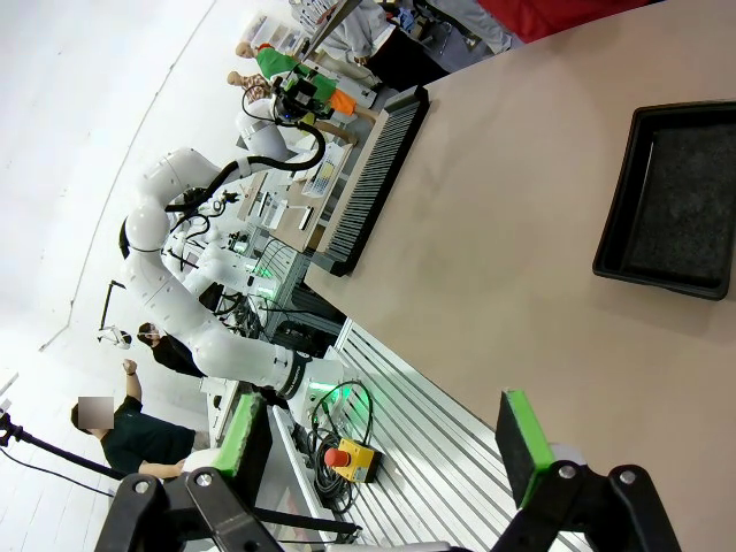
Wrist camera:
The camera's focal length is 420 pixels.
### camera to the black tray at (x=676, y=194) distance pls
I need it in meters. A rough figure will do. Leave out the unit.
0.30

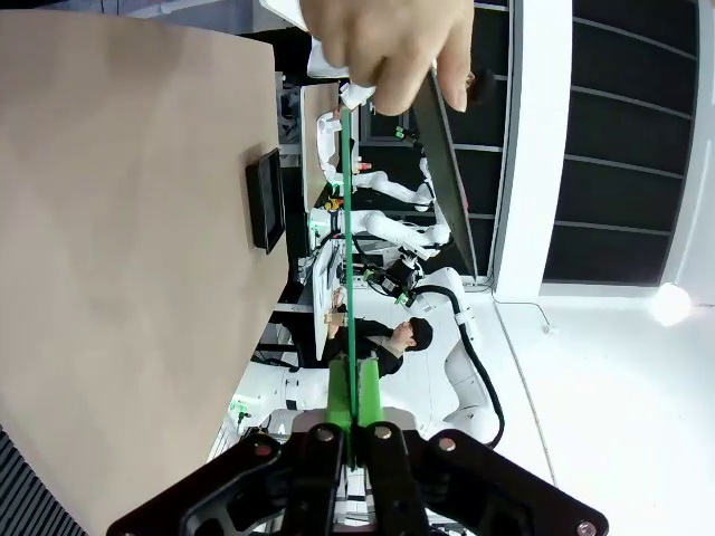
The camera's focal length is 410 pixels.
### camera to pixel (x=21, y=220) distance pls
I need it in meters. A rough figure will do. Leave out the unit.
0.22

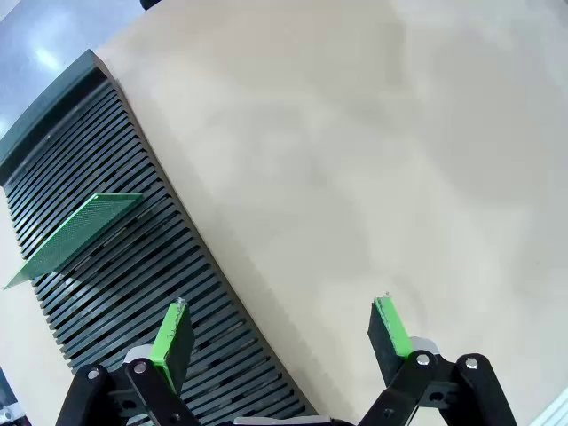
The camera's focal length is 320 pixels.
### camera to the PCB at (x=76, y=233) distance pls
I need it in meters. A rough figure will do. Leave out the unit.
0.20

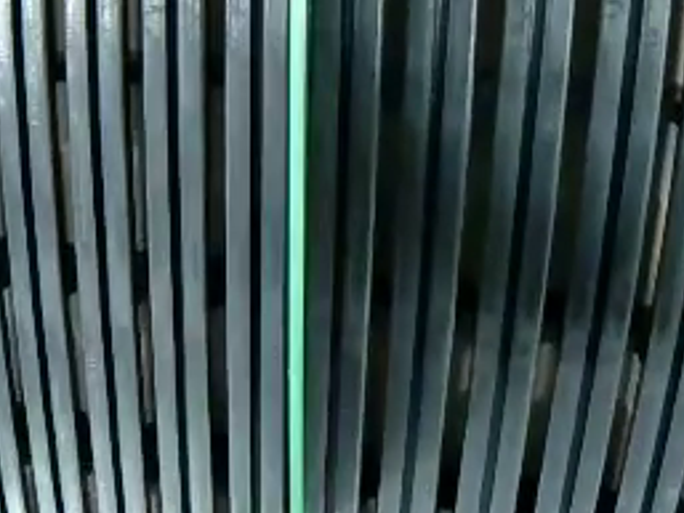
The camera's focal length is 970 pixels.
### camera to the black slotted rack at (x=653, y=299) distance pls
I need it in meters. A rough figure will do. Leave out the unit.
0.17

